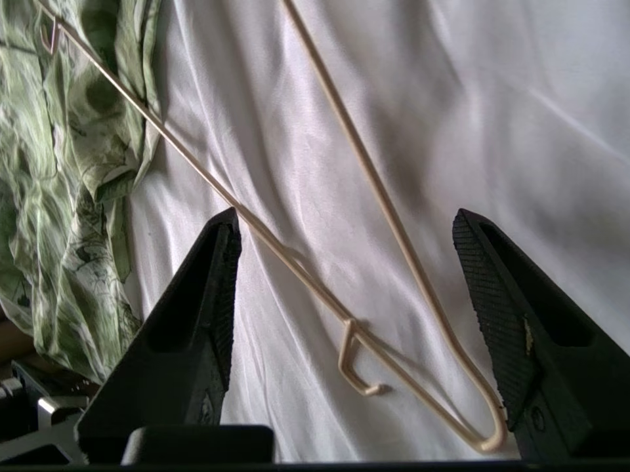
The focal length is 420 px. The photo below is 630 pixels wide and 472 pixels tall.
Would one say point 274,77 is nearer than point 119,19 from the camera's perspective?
Yes

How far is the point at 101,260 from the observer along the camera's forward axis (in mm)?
362

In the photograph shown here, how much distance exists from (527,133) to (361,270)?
0.082m

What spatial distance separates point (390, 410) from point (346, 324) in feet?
0.141

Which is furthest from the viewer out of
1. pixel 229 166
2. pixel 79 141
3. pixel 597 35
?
pixel 79 141

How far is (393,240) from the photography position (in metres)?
0.164

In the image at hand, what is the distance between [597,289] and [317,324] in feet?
0.382

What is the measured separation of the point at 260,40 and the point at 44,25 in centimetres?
22.8

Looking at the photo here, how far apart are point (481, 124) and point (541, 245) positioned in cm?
4.3

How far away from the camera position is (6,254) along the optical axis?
0.531 m

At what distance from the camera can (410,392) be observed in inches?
7.01

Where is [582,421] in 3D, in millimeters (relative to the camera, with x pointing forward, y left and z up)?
(60, -39, -27)

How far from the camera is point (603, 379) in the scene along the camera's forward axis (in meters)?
0.065

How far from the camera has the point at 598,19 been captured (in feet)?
0.351

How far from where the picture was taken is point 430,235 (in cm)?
15.4

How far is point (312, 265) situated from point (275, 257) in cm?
2.5

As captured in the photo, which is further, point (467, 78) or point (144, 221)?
point (144, 221)

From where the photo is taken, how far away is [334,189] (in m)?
0.175

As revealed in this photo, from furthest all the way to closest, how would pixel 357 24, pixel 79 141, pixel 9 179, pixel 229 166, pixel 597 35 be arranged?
pixel 9 179 > pixel 79 141 > pixel 229 166 > pixel 357 24 > pixel 597 35

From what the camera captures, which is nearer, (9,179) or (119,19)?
(119,19)

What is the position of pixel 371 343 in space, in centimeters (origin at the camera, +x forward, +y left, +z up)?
(18.3, -2.5, -4.7)

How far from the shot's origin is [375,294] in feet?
0.579

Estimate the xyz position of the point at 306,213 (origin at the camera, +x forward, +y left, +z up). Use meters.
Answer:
(0.189, 0.004, 0.010)
